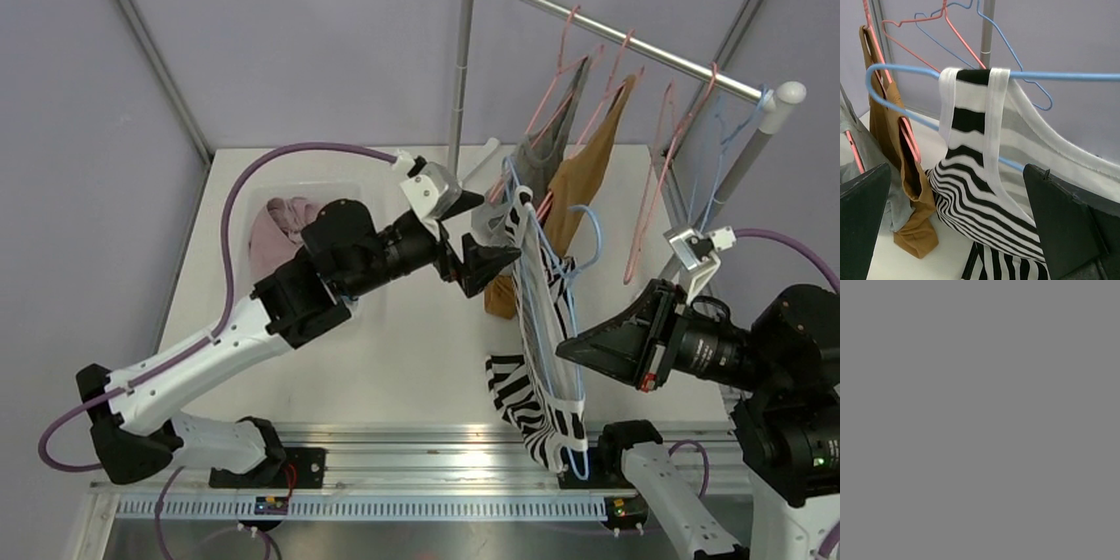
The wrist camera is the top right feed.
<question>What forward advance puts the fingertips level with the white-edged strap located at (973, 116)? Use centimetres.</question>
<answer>3.8 cm</answer>
